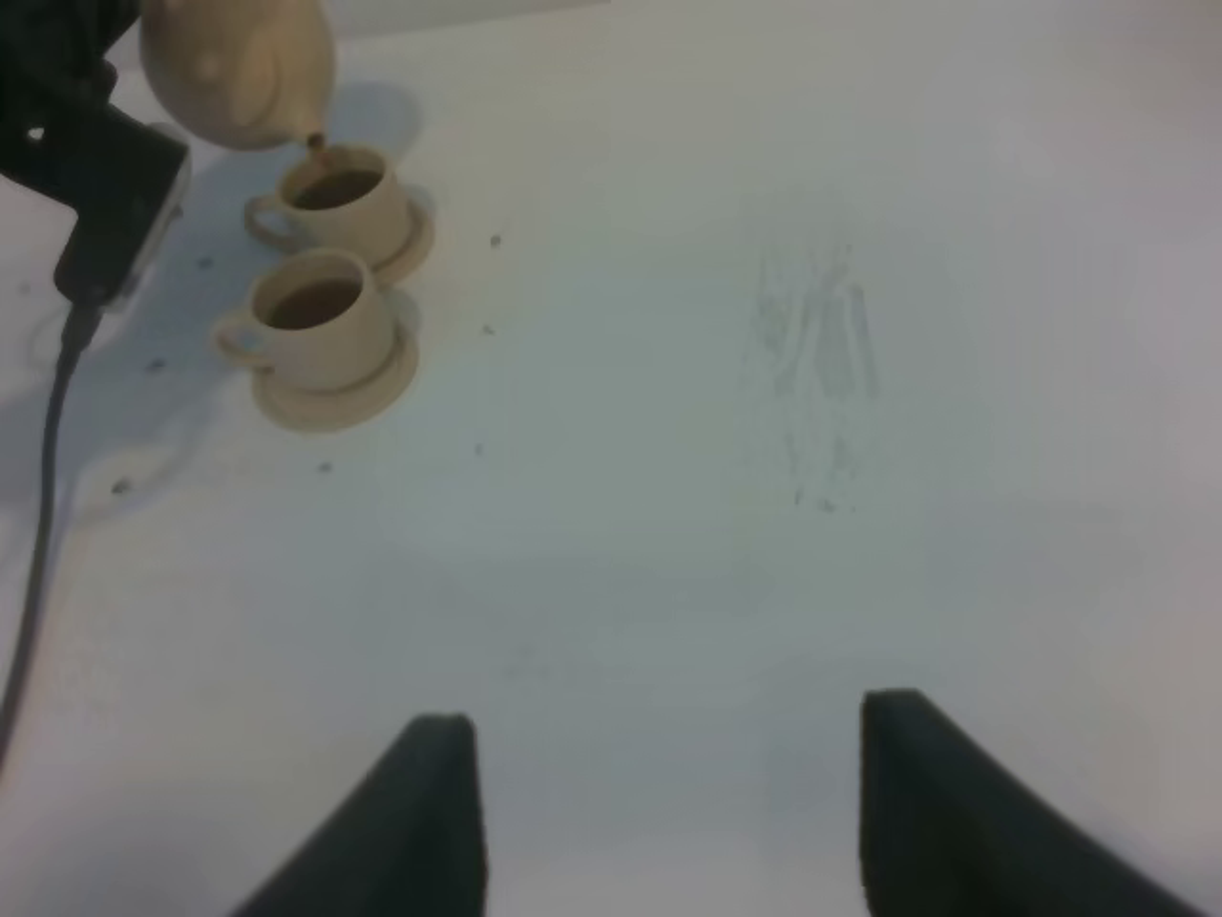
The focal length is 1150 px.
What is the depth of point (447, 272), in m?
0.58
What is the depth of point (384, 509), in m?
0.49
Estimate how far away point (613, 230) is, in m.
0.58
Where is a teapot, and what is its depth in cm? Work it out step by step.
Location: (237, 69)
Endpoints: (146, 75), (335, 75)
Apparent size = 335 − 146 = 189 px
Physical size ≈ 8.6 cm
Distance = focal length × physical size ÷ apparent size = 1150 × 8.6 ÷ 189 = 52.3 cm
